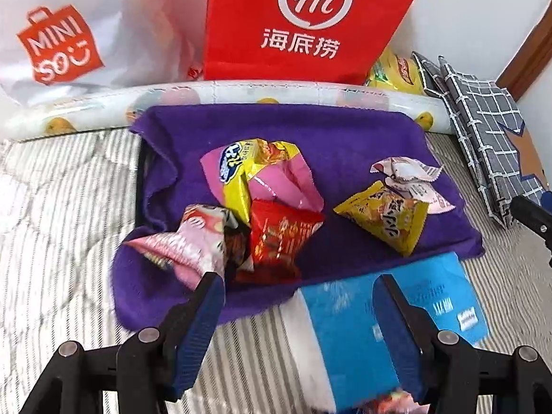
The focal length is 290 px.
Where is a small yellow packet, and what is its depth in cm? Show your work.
Pixel: (393, 218)
Edge pixels: (371, 233), (396, 193)
Size in pixels = √((396 - 371)² + (233 - 193)²) = 47 px
True size ≈ 4.5 cm
Distance from the camera = focal length × true size / size in pixels = 290 × 4.5 / 47 = 27.8 cm
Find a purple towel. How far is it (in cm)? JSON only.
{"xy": [338, 141], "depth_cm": 35.0}
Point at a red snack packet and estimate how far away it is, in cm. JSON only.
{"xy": [280, 229], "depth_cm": 21.6}
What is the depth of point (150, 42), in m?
0.25
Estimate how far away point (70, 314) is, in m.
0.17
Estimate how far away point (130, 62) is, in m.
0.25
